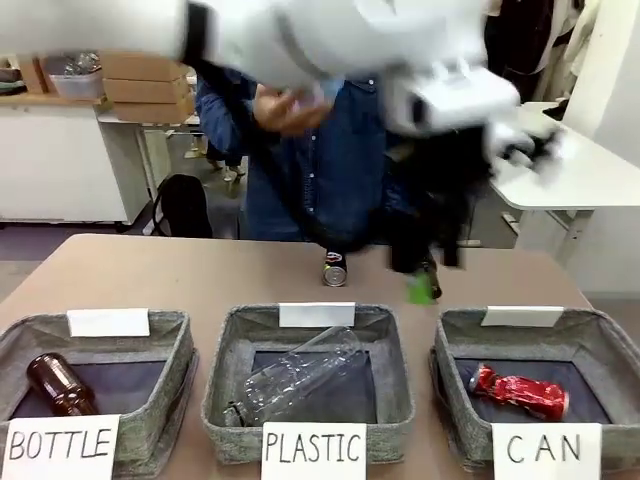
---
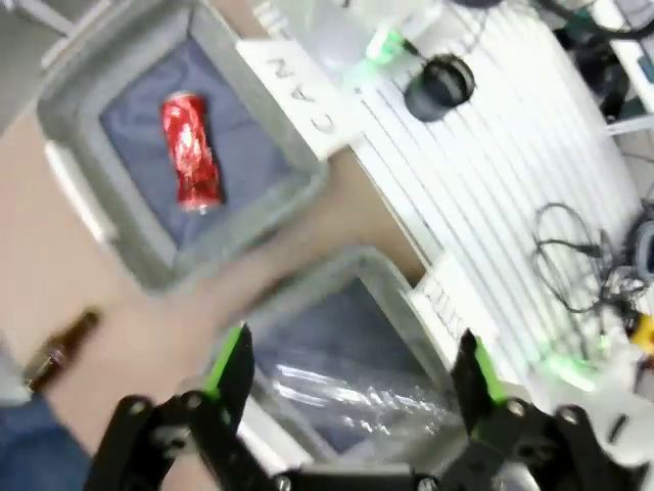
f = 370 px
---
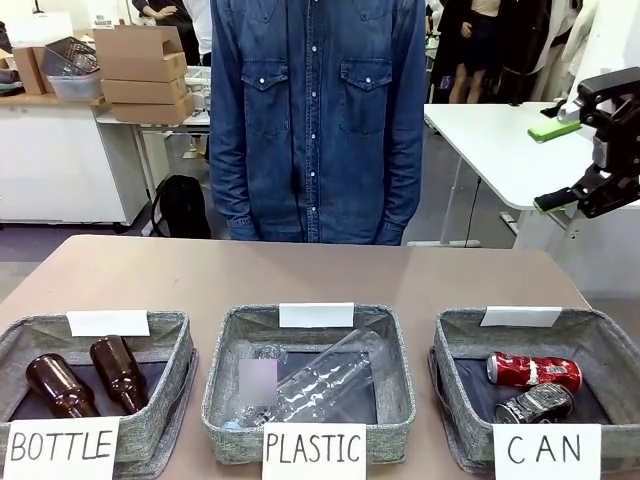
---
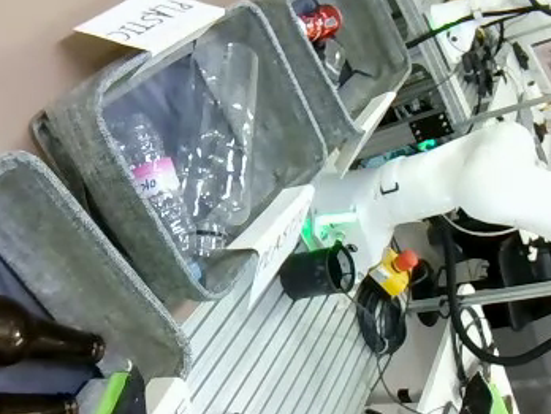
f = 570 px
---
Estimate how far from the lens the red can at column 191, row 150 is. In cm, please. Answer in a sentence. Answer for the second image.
It's about 36 cm away.
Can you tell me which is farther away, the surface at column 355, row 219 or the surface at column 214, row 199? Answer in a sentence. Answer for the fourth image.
The surface at column 355, row 219 is deeper.
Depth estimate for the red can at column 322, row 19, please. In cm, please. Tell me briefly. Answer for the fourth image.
Estimated at 85 cm.
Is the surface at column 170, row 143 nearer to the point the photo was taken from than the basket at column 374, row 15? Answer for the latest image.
yes
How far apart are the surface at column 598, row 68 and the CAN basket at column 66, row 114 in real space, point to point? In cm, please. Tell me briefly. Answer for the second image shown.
Estimated: 86 cm.
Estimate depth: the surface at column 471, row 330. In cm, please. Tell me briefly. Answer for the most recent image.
Roughly 130 cm from the viewpoint.
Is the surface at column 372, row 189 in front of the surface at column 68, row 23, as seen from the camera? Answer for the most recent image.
no
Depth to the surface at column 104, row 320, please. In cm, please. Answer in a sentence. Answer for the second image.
I'd estimate 43 cm.
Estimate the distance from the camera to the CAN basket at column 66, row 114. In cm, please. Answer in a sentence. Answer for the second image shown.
It's about 35 cm away.
